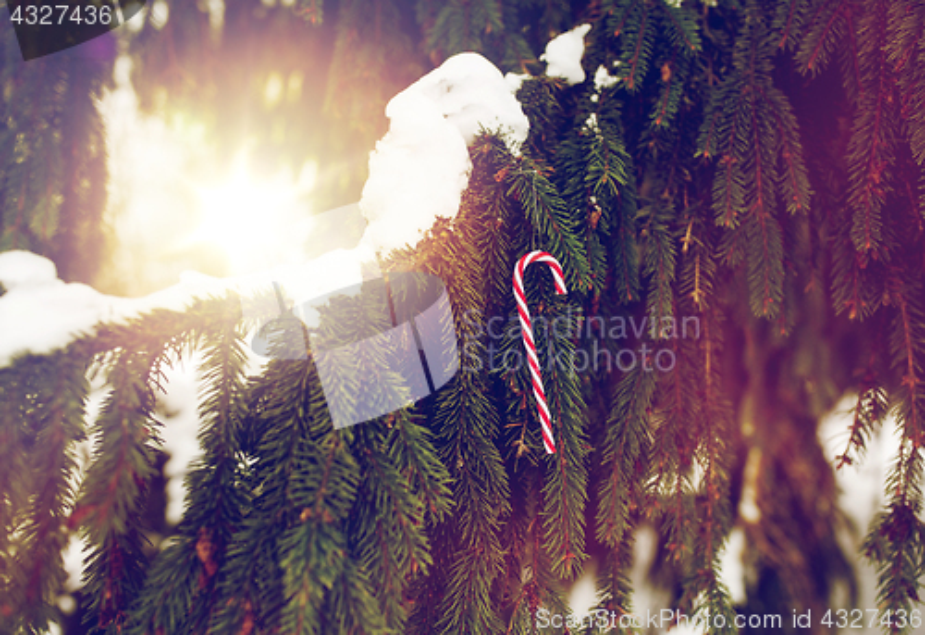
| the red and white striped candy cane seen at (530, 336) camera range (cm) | 35.3 |
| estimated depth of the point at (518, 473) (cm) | 38.5 |
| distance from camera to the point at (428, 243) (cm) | 36.0 |
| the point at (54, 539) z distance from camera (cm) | 29.0 |
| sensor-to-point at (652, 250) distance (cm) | 42.2 |
